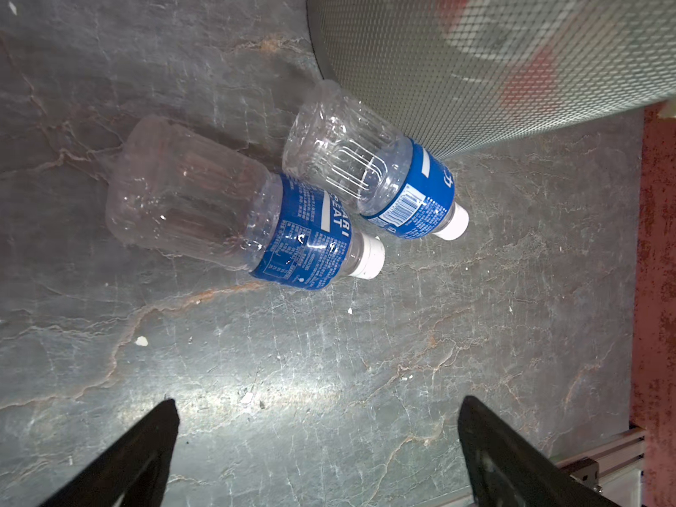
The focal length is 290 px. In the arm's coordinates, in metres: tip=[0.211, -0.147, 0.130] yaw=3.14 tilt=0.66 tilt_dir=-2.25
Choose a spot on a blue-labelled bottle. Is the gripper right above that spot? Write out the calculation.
Blue-labelled bottle: pixel (195, 201)
Spot straight below the gripper: (239, 334)
Offset right in the picture ~ -0.033 m
Offset up in the picture ~ 0.075 m
Picture right, in the arm's axes = (cos(yaw), sin(yaw)) = (cos(3.14), sin(3.14)) = (-1.000, 0.002)
Picture up, in the arm's axes = (-sin(yaw), cos(yaw)) = (-0.002, -1.000)
Move = offset right * picture right + offset up * picture up = -0.033 * (-1.000, 0.002) + 0.075 * (-0.002, -1.000) = (0.033, -0.075) m
Target = tip + move = (0.211, -0.147) + (0.033, -0.075) = (0.244, -0.222) m
Distance to move = sqrt(0.033**2 + (-0.075)**2) = 0.082 m
Lined up (within 0.02 m)? 0.082 >= 0.02, so no
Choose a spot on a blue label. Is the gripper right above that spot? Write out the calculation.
Blue label: pixel (305, 254)
Spot straight below the gripper: (239, 334)
Offset right in the picture ~ 0.024 m
Offset up in the picture ~ 0.052 m
Picture right, in the arm's axes = (cos(yaw), sin(yaw)) = (cos(3.14), sin(3.14)) = (-1.000, 0.002)
Picture up, in the arm's axes = (-sin(yaw), cos(yaw)) = (-0.002, -1.000)
Move = offset right * picture right + offset up * picture up = 0.024 * (-1.000, 0.002) + 0.052 * (-0.002, -1.000) = (-0.024, -0.052) m
Target = tip + move = (0.211, -0.147) + (-0.024, -0.052) = (0.187, -0.199) m
Distance to move = sqrt((-0.024)**2 + (-0.052)**2) = 0.057 m
Lined up (within 0.02 m)? 0.057 >= 0.02, so no
